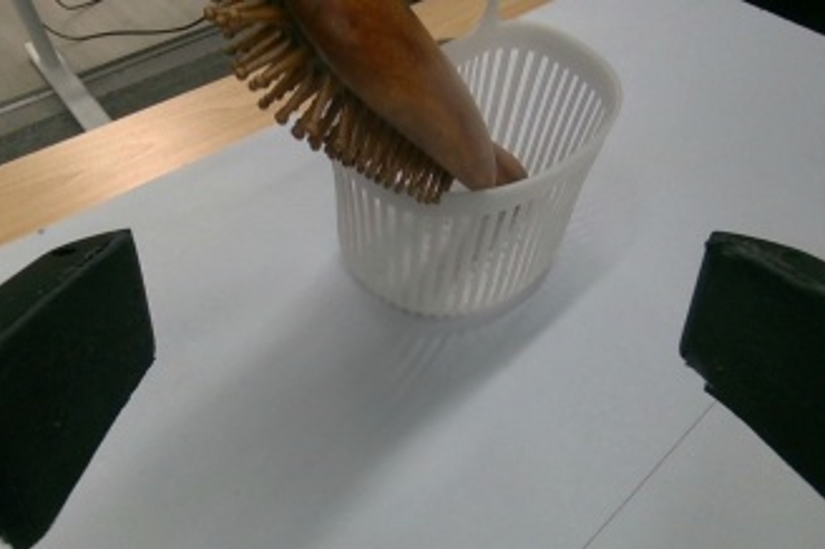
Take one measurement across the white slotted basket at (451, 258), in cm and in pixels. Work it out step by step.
Real span ~ 15.5 cm
Opposite edges: (372, 291), (593, 54)
Span in pixels = sqrt((593 - 372)**2 + (291 - 54)**2) = 324 px
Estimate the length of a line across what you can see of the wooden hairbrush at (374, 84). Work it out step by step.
Real span ~ 4.3 cm
Opposite edges: (303, 137), (435, 40)
Span in pixels = sqrt((435 - 303)**2 + (137 - 40)**2) = 164 px
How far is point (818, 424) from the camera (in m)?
0.069
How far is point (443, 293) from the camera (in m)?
0.259
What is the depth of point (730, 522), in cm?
22.5
